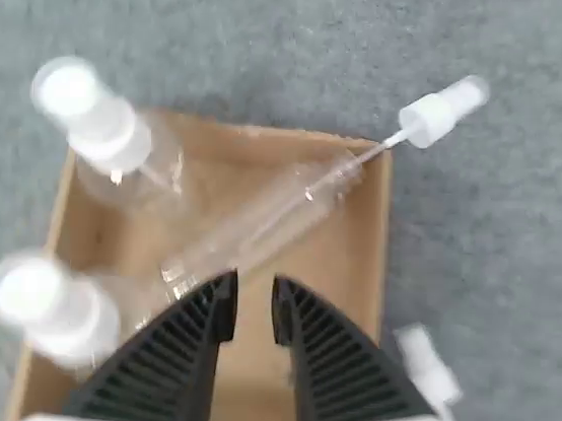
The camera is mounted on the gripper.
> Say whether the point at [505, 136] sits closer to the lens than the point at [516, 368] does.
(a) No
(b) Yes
(a) No
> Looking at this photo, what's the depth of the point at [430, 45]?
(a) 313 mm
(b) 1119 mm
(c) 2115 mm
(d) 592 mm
(a) 313 mm
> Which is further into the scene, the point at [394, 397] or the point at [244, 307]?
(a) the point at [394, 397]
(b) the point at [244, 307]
(b) the point at [244, 307]
